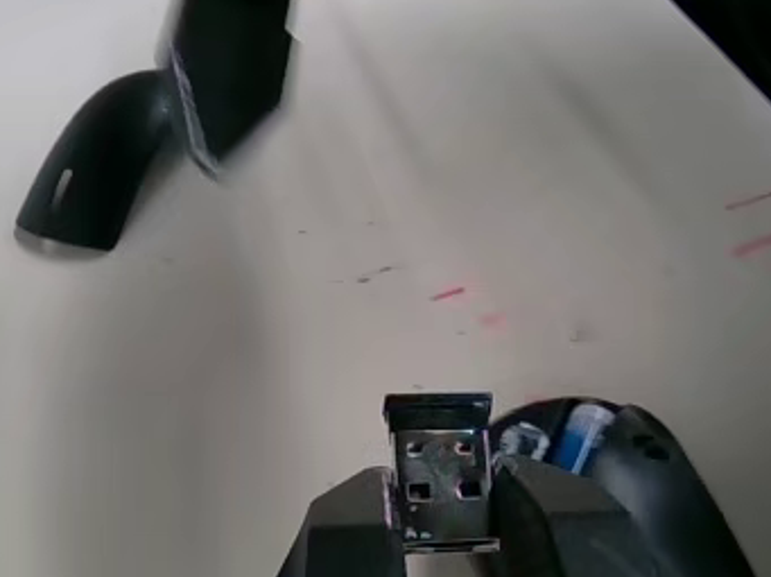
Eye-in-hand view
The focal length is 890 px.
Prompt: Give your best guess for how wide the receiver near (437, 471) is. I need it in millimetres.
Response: 11 mm

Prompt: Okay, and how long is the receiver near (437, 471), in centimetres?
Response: 1.9 cm

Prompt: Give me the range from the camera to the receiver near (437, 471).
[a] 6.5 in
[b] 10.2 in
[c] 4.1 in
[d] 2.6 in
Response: [c] 4.1 in

